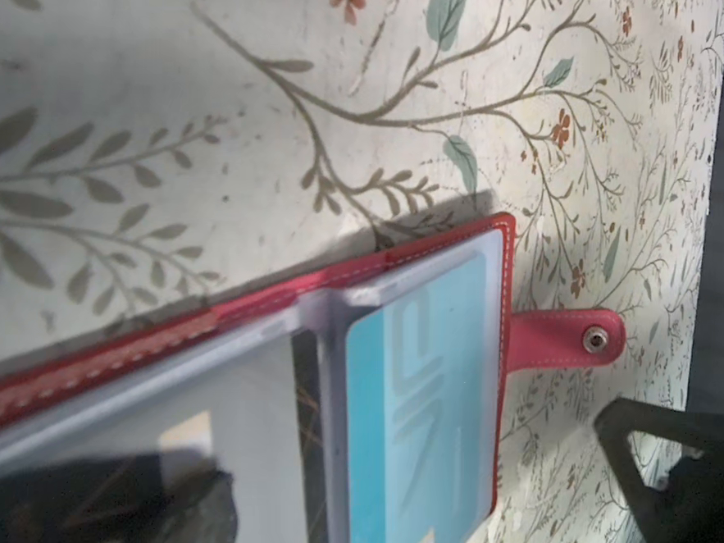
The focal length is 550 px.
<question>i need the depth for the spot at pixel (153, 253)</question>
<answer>101 millimeters.</answer>
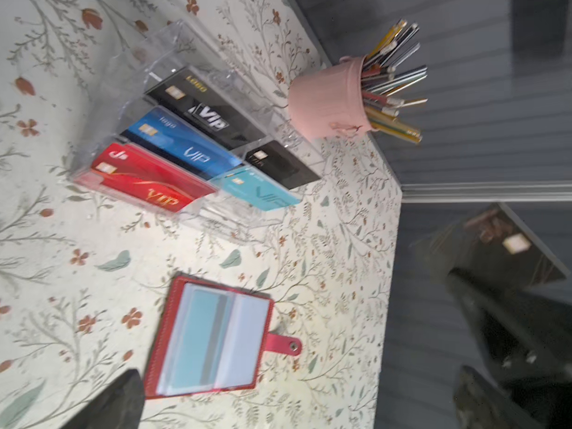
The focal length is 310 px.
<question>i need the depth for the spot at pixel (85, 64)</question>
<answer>248 millimeters.</answer>
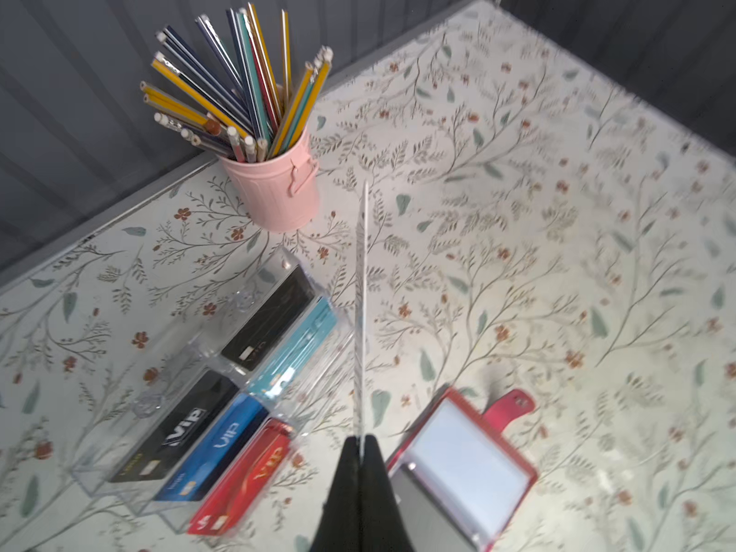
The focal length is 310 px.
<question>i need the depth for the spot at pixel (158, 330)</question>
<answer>325 millimeters.</answer>
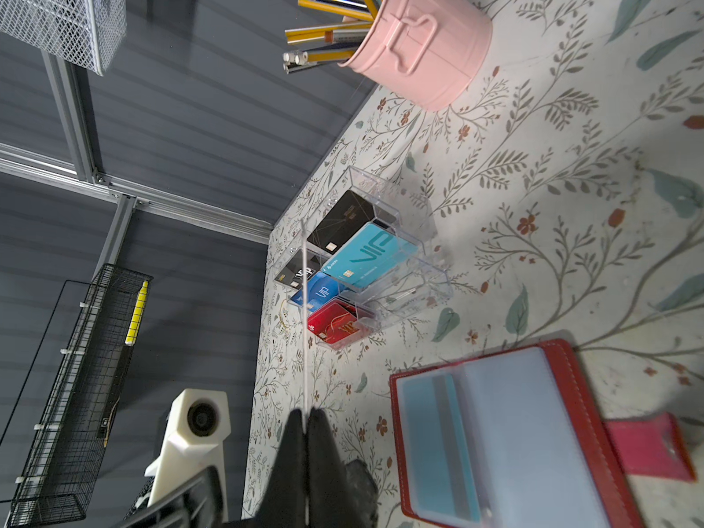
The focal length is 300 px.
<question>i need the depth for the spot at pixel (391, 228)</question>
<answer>267 millimeters.</answer>
